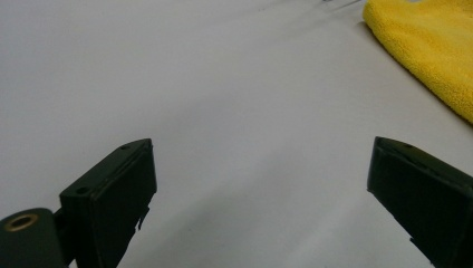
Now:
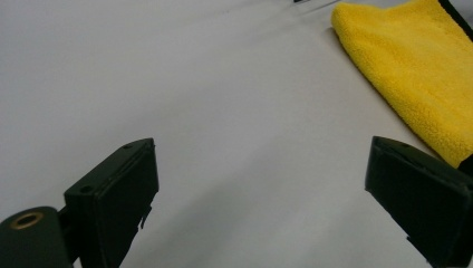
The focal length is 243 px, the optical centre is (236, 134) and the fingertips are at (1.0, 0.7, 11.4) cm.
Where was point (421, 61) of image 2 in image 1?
[457, 48]
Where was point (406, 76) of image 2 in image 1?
[444, 61]
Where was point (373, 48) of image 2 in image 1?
[408, 37]
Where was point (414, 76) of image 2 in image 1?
[452, 61]
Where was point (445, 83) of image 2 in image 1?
out of view
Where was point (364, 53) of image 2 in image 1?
[399, 42]
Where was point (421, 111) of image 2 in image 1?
[464, 92]
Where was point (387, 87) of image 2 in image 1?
[426, 72]
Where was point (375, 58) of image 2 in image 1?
[411, 46]
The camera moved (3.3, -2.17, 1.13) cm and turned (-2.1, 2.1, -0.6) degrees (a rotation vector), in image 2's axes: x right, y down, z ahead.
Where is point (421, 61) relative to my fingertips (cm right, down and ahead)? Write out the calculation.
In image 1: (457, 48)
Lens distortion: small
With the camera's turn undone = (457, 48) rotated by (2.1, -2.1, 0.6) degrees = (445, 43)
Disparity in x = 445 - 421 = 24 px
Pixels from centre = 445 - 236 = 209 px
Depth = (focal length * move right - pixels from centre * move ahead) / disparity = (243 * 3.3 - 209 * 1.13) / 24 = (801.9 - 236.17) / 24 = 565.73 / 24 = 23.6 cm
Right of the camera = (x - centre x) * depth / focal length = (421 - 236) * 23.6 / 243 = 18.0 cm
Down from the camera = (y - centre y) * depth / focal length = (61 - 134) * 23.6 / 243 = -7.1 cm
Offset = (right, down, depth) - fingertips = (18.0, -7.1, 23.6) - (1.0, 0.7, 11.4) = (17.0, -7.8, 12.2) cm
If I closed now, would that point be between the fingertips? no
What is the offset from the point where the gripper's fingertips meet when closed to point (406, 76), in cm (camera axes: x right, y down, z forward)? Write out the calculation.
In image 1: (444, 61)
Lens distortion: small
With the camera's turn undone = (444, 61) rotated by (2.1, -2.1, 0.6) degrees = (432, 56)
Disparity in x = 432 - 406 = 26 px
Pixels from centre = 432 - 236 = 196 px
Depth = (focal length * move right - pixels from centre * move ahead) / disparity = (243 * 3.3 - 196 * 1.13) / 26 = (801.9 - 221.48) / 26 = 580.42 / 26 = 22.3 cm
Right of the camera ~ 15.8 cm
Down from the camera ~ -5.4 cm
Offset = (right, down, depth) - fingertips = (15.8, -5.4, 22.3) - (1.0, 0.7, 11.4) = (14.8, -6.1, 10.9) cm
If I closed now, would that point be between the fingertips? no
